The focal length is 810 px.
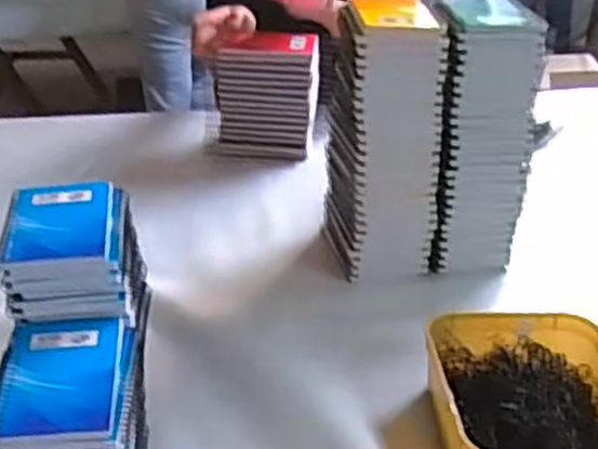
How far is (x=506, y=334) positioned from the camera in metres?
0.749

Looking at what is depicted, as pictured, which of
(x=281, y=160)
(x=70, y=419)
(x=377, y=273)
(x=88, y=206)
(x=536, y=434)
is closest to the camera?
(x=70, y=419)

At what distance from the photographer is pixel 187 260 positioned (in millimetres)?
958

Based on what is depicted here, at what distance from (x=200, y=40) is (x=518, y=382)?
72.3 cm

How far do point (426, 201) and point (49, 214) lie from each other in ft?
1.348

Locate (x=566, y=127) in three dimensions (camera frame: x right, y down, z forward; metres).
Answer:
(0.439, -0.160, 1.357)

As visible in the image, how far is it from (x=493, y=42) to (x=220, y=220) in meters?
0.410

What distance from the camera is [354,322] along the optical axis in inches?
33.43

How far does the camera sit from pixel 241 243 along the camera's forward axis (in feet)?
3.282

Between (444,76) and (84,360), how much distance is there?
46.1 cm

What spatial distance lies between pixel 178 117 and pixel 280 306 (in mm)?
495

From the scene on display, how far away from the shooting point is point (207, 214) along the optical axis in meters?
1.057

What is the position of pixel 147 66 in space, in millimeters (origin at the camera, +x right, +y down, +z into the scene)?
(-488, -505, 2598)

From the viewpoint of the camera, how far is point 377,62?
2.675ft

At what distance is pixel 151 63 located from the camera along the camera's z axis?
102.33 inches

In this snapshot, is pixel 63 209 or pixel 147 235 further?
pixel 147 235

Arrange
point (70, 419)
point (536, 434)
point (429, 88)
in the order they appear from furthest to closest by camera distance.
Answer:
1. point (429, 88)
2. point (536, 434)
3. point (70, 419)

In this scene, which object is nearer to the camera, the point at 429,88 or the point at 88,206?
the point at 88,206

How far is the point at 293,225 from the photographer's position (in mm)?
1045

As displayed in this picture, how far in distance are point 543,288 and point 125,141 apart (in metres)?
0.664

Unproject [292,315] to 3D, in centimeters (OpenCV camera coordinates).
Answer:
(-0.8, 9.6, 85.3)

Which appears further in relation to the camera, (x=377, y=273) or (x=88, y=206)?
(x=377, y=273)

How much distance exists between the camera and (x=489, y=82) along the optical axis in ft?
2.780
